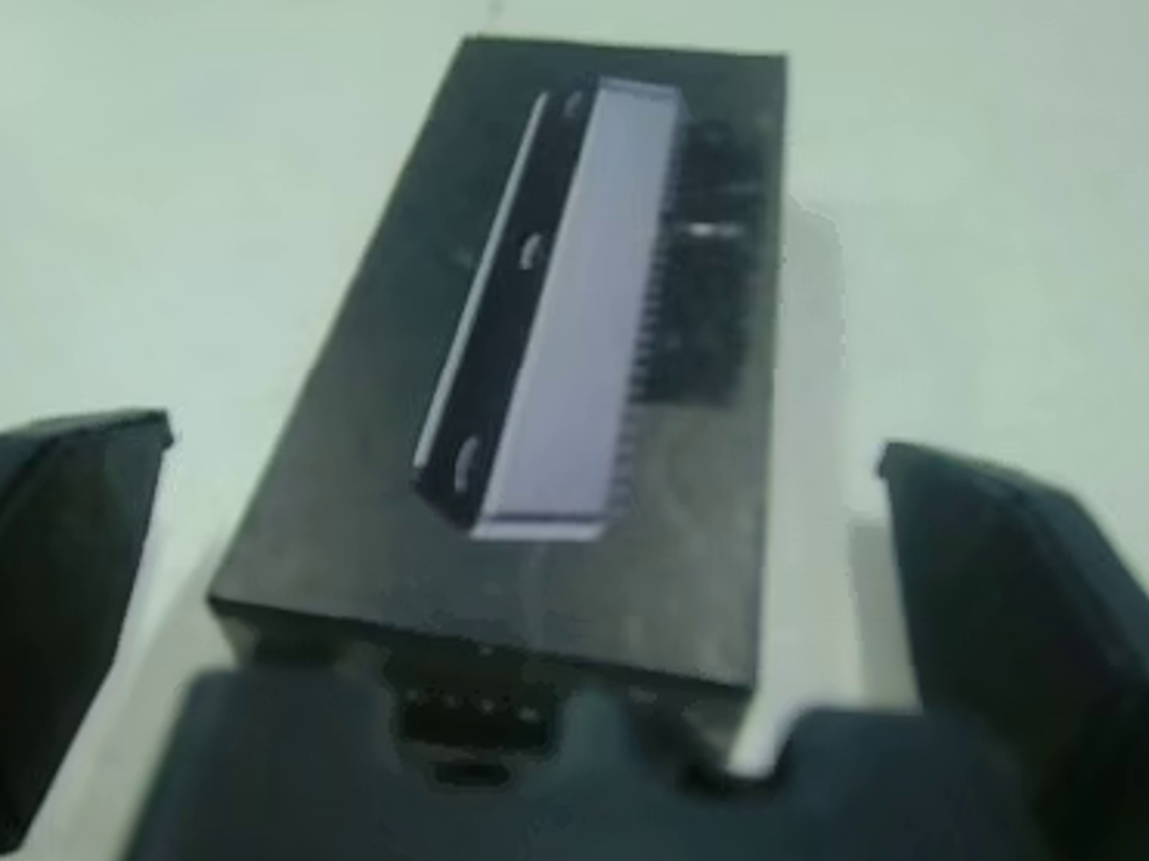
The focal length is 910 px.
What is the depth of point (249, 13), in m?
0.20
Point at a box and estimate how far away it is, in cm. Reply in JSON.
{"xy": [509, 509], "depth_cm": 8.9}
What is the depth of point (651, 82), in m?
0.14
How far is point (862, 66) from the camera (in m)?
0.18
